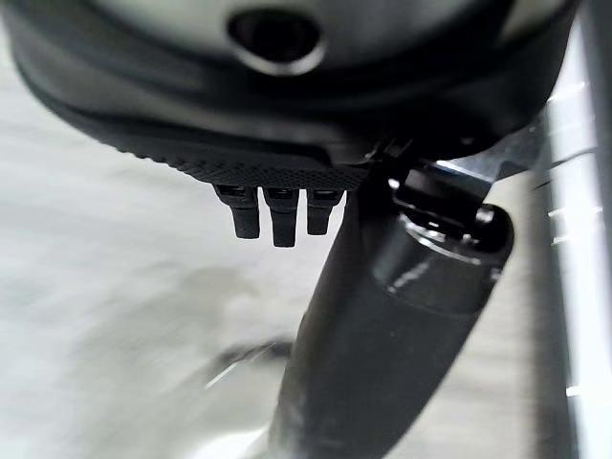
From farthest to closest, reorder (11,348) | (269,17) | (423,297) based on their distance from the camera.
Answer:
(11,348) → (423,297) → (269,17)

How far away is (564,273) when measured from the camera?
2.149 feet

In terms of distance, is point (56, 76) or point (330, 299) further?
point (330, 299)

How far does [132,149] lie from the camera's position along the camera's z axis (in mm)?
64

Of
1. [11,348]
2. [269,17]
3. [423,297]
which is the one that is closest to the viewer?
[269,17]

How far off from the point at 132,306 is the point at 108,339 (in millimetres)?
65

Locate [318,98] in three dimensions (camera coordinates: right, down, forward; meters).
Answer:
(0.000, -0.025, 0.052)

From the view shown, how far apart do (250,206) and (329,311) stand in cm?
7.5

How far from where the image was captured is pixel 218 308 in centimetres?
54.1

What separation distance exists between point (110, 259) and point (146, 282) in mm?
77

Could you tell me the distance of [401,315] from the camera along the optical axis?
6.5cm

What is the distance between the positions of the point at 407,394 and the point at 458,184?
55 mm

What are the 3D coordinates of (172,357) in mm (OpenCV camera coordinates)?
(-259, 206, 509)

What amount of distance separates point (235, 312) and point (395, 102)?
21.47 inches

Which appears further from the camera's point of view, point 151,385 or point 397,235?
point 151,385

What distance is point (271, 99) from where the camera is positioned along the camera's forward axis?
0.051m

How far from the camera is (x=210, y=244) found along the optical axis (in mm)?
556

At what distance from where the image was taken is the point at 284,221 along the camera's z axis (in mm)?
150

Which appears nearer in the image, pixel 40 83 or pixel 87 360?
pixel 40 83

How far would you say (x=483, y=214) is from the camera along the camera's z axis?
0.209 ft

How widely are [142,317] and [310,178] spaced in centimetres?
55.9

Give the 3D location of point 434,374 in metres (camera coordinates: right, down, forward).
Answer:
(0.029, 0.034, 0.074)

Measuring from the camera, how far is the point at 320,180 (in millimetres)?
77
